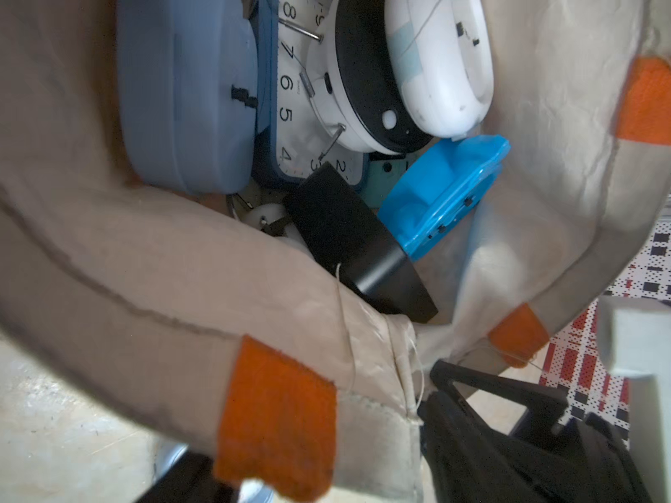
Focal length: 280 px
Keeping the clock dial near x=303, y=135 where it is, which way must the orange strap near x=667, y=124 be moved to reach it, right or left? left
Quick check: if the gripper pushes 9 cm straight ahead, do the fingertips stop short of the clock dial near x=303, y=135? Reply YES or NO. YES
